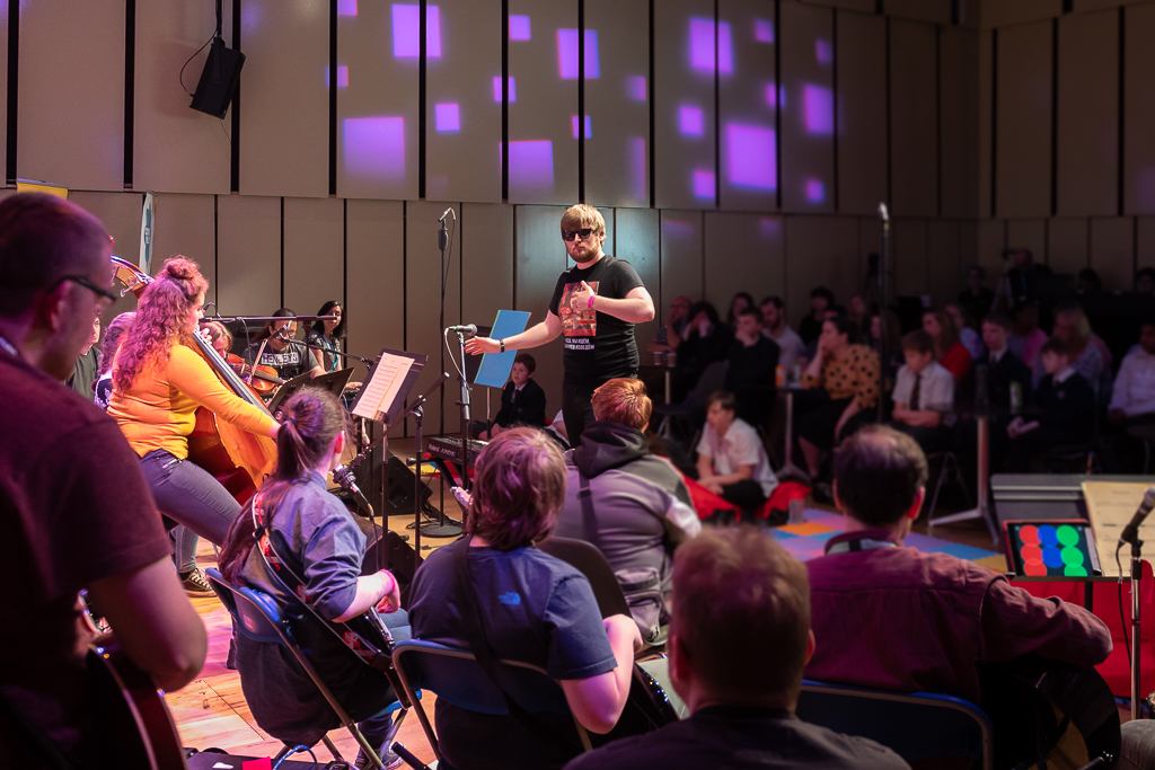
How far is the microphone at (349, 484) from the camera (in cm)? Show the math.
Edge pixels: (338, 464), (371, 517)
Physical size across the view ≈ 24.2 cm
Size in pixels = sqrt((371 - 338)^2 + (517 - 464)^2) = 62 px
Focal length ≈ 960 px
Distance = focal length * physical size / size in pixels = 960 * 24.2 / 62 = 374.7 cm
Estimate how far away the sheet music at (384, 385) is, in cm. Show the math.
Edge pixels: (399, 354), (366, 417)
Physical size across the view ≈ 28.9 cm
Size in pixels = sqrt((399 - 366)^2 + (417 - 354)^2) = 71 px
Distance = focal length * physical size / size in pixels = 960 * 28.9 / 71 = 390.8 cm
